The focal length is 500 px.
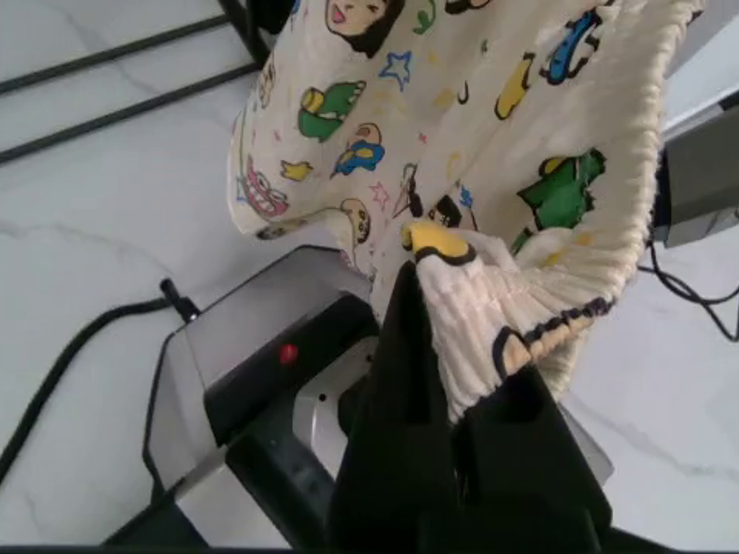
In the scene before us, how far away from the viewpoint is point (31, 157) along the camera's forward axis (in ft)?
3.24

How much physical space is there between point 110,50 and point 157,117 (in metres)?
0.19

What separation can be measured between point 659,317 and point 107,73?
1404mm

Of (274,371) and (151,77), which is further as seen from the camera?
(151,77)

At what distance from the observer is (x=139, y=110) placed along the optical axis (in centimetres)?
105.6

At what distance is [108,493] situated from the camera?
2.738ft

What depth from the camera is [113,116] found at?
1040mm

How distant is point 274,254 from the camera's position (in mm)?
1020

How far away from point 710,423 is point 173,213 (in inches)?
53.01

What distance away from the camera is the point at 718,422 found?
1.20 m

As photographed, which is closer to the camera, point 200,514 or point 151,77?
point 200,514

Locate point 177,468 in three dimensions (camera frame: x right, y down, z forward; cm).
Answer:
(-24.2, 24.4, 64.2)

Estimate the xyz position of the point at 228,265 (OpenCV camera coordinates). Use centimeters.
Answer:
(-27.5, -2.2, 99.8)

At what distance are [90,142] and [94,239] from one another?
0.21 metres

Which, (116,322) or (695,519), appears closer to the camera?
(116,322)

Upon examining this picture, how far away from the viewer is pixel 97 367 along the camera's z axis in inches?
35.12

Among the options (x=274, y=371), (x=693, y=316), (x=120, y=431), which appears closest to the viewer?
(x=274, y=371)

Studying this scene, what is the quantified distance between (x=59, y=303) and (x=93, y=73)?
0.50 m

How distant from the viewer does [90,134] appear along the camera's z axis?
3.364ft

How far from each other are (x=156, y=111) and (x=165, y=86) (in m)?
0.07

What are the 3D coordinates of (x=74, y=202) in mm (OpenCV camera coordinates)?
(-563, -143, 978)

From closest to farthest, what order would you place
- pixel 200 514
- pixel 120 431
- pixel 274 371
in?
pixel 200 514
pixel 274 371
pixel 120 431

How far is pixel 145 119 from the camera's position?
3.474ft
